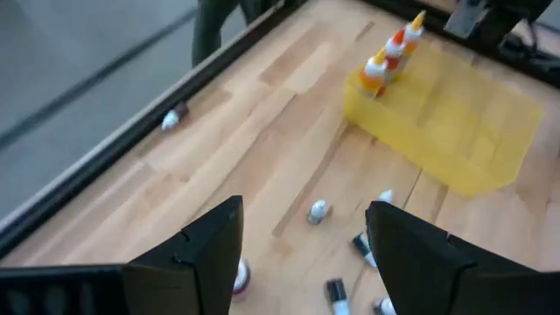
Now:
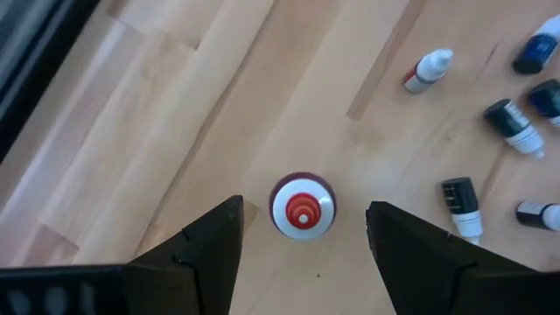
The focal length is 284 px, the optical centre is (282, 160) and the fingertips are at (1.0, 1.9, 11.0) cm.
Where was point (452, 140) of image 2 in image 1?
[335, 255]
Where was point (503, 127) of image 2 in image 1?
[361, 248]
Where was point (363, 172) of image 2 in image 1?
[280, 271]
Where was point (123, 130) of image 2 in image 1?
[123, 228]
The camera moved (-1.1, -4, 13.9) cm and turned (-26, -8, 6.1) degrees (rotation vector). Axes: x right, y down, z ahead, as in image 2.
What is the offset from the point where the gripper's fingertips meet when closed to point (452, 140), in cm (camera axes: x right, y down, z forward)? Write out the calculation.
Match in image 1: (335, 255)
Lens distortion: small
With the camera's turn undone = (335, 255) rotated by (26, 8, -6.1) degrees = (378, 115)
Parallax in x = 378 - 452 = -74 px
Pixels from centre = 378 - 282 = 96 px
Depth = (focal length * move right - pixels from centre * move ahead) / parallax = (284 * (-1.1) - 96 * 13.9) / (-74) = (-312.4 - 1334.4) / (-74) = -1646.8 / (-74) = 22.3 cm
Right of the camera = (x - centre x) * depth / focal length = (452 - 282) * 22.3 / 284 = 13.3 cm
Down from the camera = (y - centre y) * depth / focal length = (140 - 160) * 22.3 / 284 = -1.6 cm
From the fingertips = (right, down, depth) - fingertips = (13.3, -1.6, 22.3) - (1.0, 1.9, 11.0) = (12.3, -3.5, 11.3) cm
Would the fingertips close on that exact spot? no
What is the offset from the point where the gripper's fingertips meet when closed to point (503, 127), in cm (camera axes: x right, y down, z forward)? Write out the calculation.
Match in image 1: (361, 248)
Lens distortion: small
With the camera's turn undone = (361, 248) rotated by (26, 8, -6.1) degrees = (406, 106)
Parallax in x = 406 - 503 = -97 px
Pixels from centre = 406 - 282 = 124 px
Depth = (focal length * move right - pixels from centre * move ahead) / parallax = (284 * (-1.1) - 124 * 13.9) / (-97) = (-312.4 - 1723.6) / (-97) = -2036 / (-97) = 21.0 cm
Right of the camera: about 16.6 cm
Down from the camera: about -2.4 cm
From the fingertips = (right, down, depth) - fingertips = (16.6, -2.4, 21.0) - (1.0, 1.9, 11.0) = (15.6, -4.3, 10.0) cm
Would the fingertips close on that exact spot? no
